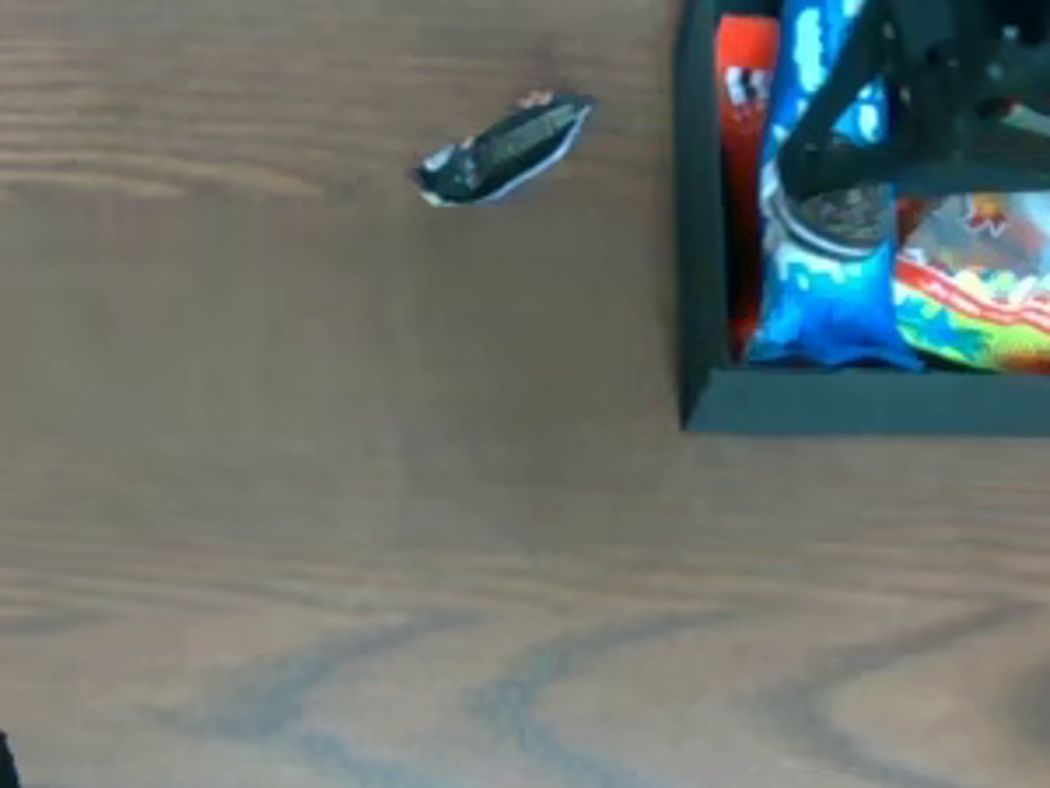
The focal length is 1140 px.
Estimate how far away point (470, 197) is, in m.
0.481
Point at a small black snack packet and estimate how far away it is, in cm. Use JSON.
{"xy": [481, 166], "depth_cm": 47.7}
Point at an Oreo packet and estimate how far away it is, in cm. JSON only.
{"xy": [831, 243], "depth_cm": 37.1}
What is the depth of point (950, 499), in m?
0.458
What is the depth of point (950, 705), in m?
0.433
